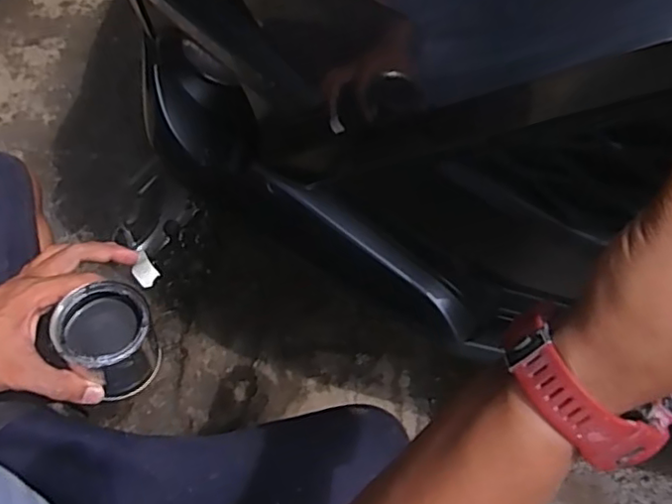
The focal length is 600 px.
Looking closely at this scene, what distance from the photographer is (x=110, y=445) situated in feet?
1.723

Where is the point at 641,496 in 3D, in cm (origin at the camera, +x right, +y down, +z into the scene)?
(42.4, 33.9, 82.9)

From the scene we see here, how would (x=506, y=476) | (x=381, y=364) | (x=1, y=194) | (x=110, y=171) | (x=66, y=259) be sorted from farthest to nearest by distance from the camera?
(x=110, y=171), (x=381, y=364), (x=1, y=194), (x=66, y=259), (x=506, y=476)

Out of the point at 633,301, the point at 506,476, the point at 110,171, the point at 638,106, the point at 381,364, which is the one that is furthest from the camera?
the point at 110,171

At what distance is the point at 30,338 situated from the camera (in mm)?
466

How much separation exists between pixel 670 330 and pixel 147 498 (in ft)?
1.446

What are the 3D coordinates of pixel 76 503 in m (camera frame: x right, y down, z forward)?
(-0.218, 0.211, 0.502)

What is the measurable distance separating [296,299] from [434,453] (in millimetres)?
702

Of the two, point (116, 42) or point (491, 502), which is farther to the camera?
point (116, 42)

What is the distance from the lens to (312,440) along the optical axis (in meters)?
0.556

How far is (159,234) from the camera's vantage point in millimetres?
1068

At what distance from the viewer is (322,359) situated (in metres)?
0.919

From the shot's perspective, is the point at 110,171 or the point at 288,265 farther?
the point at 110,171

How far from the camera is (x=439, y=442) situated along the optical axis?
28.2 cm

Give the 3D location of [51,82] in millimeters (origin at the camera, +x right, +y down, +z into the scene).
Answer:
(-583, -346, 1222)

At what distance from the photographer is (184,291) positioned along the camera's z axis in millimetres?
999

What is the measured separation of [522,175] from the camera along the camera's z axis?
39.4 centimetres

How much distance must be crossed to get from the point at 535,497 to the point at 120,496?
37.7cm

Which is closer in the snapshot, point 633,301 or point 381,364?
point 633,301

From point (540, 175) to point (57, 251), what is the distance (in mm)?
394

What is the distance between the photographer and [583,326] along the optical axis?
0.782ft

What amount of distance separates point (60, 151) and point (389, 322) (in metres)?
0.712

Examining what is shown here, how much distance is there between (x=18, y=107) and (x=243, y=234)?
21.84 inches
